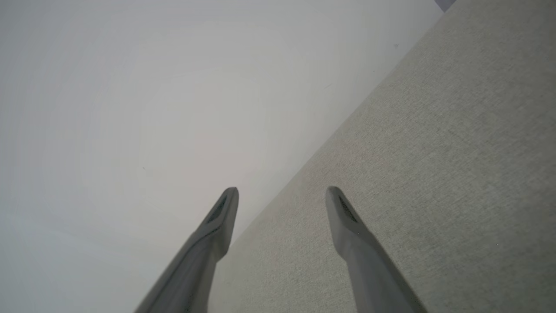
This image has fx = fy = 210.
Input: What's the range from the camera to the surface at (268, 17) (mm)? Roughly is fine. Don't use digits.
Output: Four hundred thirty-four millimetres.
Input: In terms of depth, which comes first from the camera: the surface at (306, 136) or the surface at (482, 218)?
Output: The surface at (482, 218).
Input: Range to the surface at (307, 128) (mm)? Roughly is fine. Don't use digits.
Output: Five hundred fifty-five millimetres.
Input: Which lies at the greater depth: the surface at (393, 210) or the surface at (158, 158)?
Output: The surface at (158, 158).
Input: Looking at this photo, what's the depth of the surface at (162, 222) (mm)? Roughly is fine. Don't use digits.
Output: Seven hundred thirty-seven millimetres.
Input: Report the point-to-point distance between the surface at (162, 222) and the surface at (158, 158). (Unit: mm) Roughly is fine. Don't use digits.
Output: Two hundred sixty-five millimetres.
